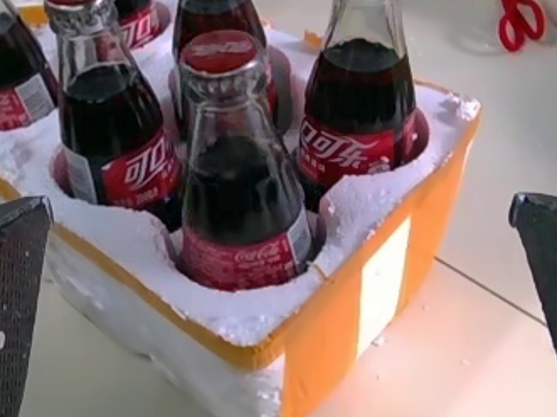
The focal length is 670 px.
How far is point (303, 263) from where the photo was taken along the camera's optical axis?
25.6cm

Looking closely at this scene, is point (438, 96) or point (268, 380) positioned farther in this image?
point (438, 96)

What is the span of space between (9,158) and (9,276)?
0.248m

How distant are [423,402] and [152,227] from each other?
15.0cm

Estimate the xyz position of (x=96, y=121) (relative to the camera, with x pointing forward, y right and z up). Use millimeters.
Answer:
(269, -75, 36)

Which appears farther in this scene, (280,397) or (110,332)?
(110,332)

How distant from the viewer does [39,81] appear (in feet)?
1.075

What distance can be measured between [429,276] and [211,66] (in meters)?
0.208

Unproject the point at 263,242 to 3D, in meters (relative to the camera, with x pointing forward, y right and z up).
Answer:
(0.241, -0.005, -0.012)

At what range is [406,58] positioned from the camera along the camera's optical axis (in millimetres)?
276

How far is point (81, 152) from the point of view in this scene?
0.911 ft

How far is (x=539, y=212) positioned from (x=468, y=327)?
0.844 feet

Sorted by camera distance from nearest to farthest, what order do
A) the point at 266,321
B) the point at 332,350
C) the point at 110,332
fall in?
the point at 266,321
the point at 332,350
the point at 110,332

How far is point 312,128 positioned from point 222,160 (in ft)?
0.254

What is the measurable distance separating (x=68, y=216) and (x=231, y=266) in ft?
0.267

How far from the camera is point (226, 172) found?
228 mm

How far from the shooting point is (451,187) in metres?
0.313

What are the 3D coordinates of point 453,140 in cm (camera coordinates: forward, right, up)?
(29.4, 7.4, 2.9)

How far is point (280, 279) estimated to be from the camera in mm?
252

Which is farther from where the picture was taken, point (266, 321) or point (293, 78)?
point (293, 78)

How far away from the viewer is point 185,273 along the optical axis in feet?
0.860

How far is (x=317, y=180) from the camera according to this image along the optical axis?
0.305m

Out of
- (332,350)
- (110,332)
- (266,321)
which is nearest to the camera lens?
(266,321)
